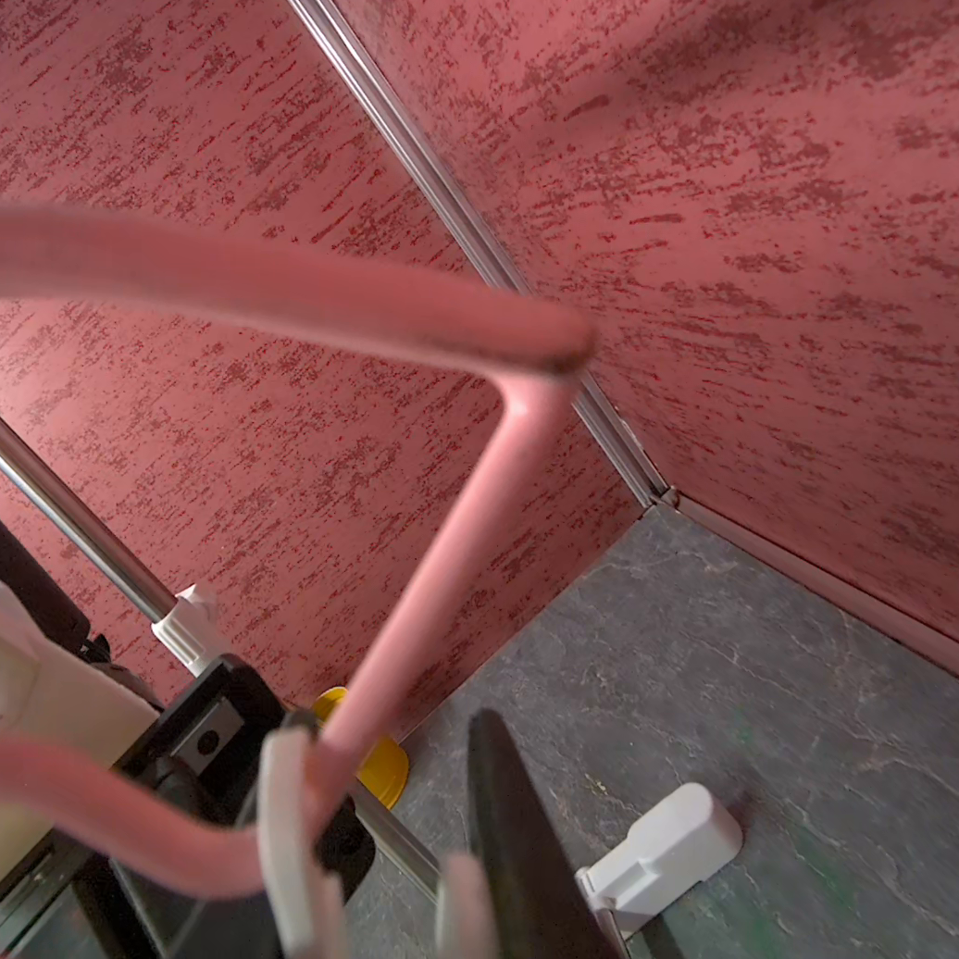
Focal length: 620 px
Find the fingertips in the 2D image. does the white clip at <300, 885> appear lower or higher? lower
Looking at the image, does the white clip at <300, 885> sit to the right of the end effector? no
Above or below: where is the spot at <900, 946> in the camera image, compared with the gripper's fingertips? below
